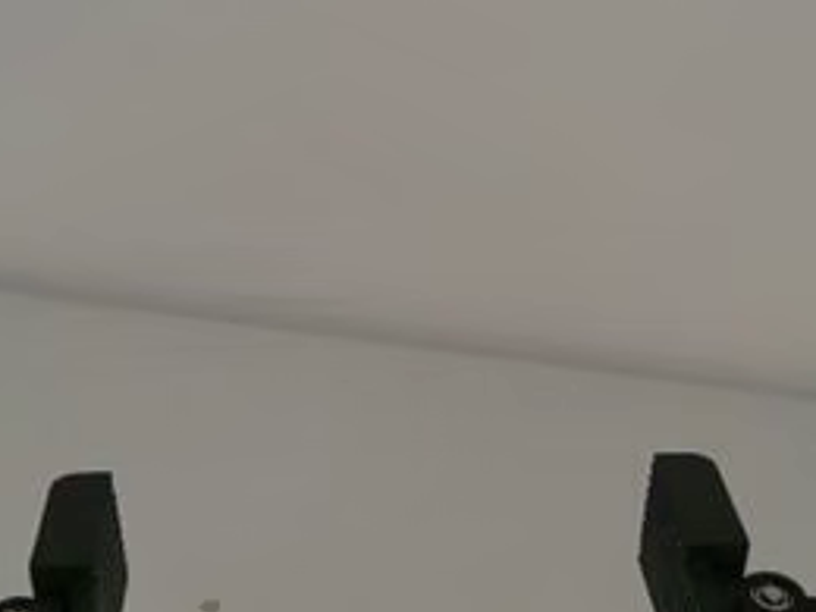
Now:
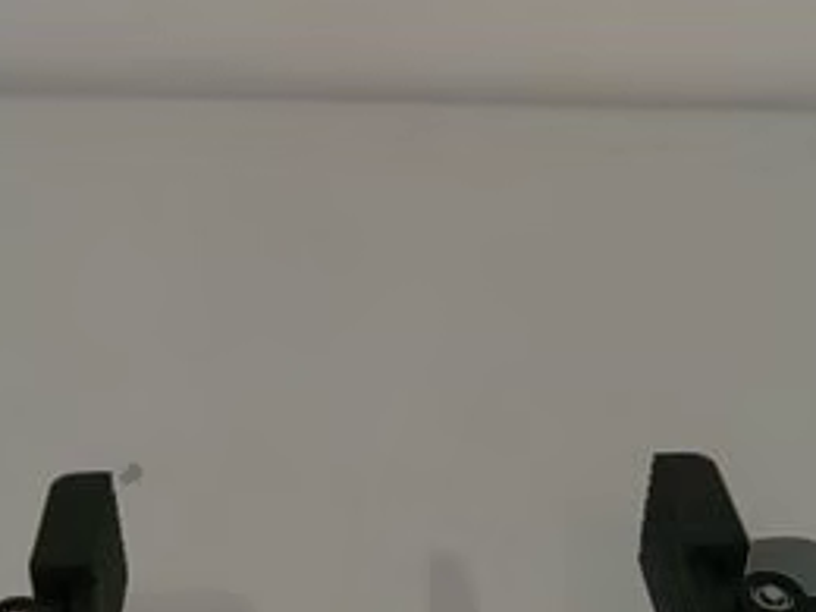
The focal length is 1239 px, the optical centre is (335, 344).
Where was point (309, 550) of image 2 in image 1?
out of view
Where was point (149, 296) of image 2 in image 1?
[255, 460]
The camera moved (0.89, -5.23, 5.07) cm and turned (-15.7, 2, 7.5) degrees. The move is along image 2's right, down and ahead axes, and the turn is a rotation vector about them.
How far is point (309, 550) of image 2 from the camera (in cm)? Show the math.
Match in image 1: out of view, so can't triangulate
Depth: about 26.8 cm
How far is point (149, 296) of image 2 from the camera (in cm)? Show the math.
Match in image 1: (255, 460)
Lens distortion: small
With the camera's turn undone = (255, 460) rotated by (15.7, -2, -7.5) degrees = (204, 131)
Parallax in y = 131 - 296 = -165 px
Pixels from centre = 131 - 344 = -213 px
Depth = (focal length * move down - pixels from centre * move ahead) / parallax = (1239 * (-5.23) - (-213) * 5.07) / (-165) = (-6479.97 - (-1079.91)) / (-165) = -5400.06 / (-165) = 32.7 cm
